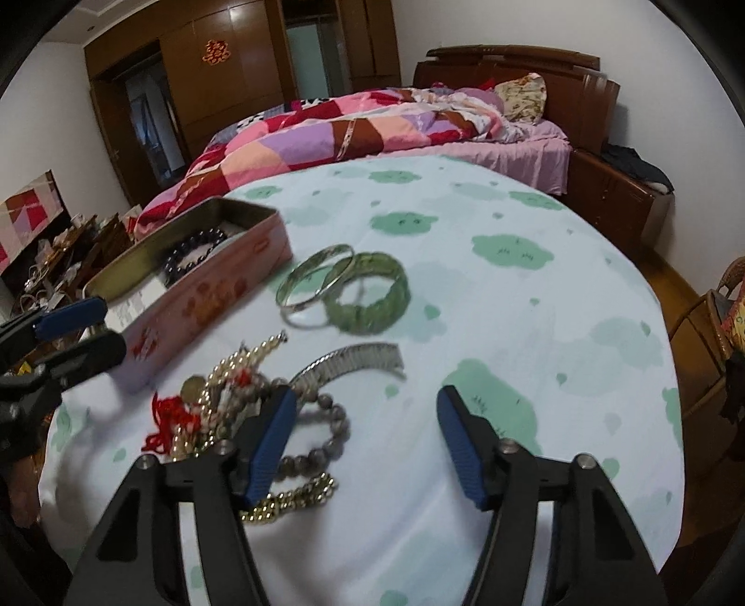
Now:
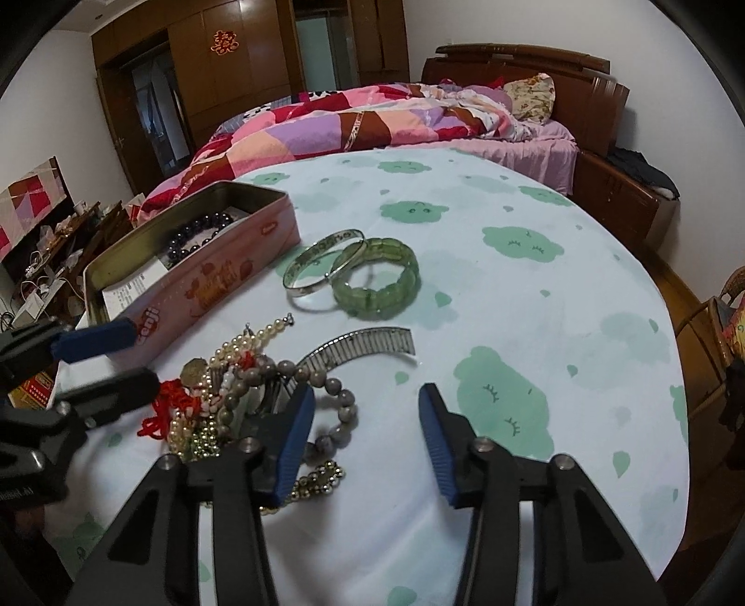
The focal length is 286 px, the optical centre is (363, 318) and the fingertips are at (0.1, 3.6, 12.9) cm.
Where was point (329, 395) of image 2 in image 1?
[321, 410]
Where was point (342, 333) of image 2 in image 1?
[333, 349]
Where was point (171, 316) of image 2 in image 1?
[169, 334]
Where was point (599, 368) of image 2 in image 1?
[590, 375]
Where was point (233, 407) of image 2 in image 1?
[231, 423]
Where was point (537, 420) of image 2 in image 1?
[526, 429]
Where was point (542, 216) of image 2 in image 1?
[532, 222]
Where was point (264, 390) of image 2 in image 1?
[260, 407]
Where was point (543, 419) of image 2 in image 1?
[532, 428]
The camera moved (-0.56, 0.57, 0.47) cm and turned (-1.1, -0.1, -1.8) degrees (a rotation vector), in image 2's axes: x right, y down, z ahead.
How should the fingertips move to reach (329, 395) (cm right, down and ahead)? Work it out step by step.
Match in image 1: (321, 410)
Lens distortion: small
Without the rotation = (321, 410) rotated by (1.1, 0.1, 1.8) degrees = (319, 403)
Parallax in x = 319 - 329 = -10 px
Pixels from centre = 319 - 363 = -44 px
Depth = (focal length * move right - pixels from centre * move ahead) / parallax = (286 * (-0.56) - (-44) * 0.47) / (-10) = (-160.16 - (-20.68)) / (-10) = -139.48 / (-10) = 13.9 cm
Right of the camera: about -1.7 cm
Down from the camera: about 3.9 cm
Offset = (right, down, depth) - fingertips = (-1.7, 3.9, 13.9) - (0.1, 3.6, 12.9) = (-1.8, 0.3, 1.0) cm
Between the fingers? maybe
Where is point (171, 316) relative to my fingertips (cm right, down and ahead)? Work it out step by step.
Match in image 1: (169, 334)
Lens distortion: too large to triangulate
Estimated depth: about 17.2 cm
Right of the camera: about -13.9 cm
Down from the camera: about -0.1 cm
Offset = (right, down, depth) - fingertips = (-13.9, -0.1, 17.2) - (0.1, 3.6, 12.9) = (-14.0, -3.7, 4.3) cm
Between the fingers? no
